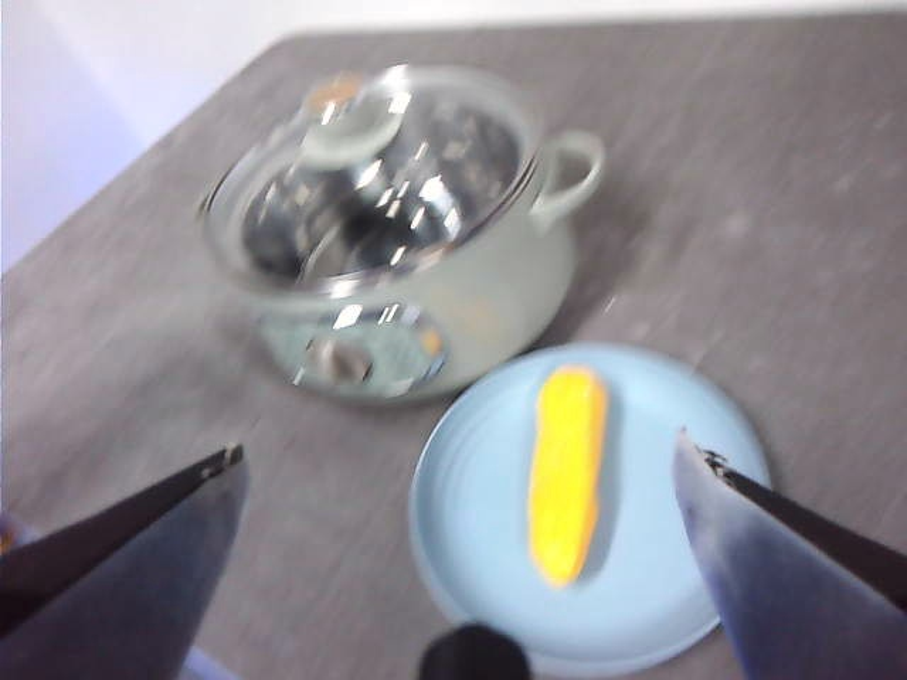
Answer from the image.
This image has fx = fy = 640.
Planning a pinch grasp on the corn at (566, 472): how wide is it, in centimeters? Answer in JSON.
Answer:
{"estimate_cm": 3.8}
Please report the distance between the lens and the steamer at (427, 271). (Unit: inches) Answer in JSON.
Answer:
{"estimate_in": 14.2}
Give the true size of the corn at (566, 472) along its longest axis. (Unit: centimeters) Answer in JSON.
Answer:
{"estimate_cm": 13.0}
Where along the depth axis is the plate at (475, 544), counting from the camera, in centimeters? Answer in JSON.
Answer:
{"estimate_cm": 37.8}
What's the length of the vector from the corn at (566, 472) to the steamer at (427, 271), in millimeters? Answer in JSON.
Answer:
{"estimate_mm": 137}
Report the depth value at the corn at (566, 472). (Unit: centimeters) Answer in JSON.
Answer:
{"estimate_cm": 35.7}
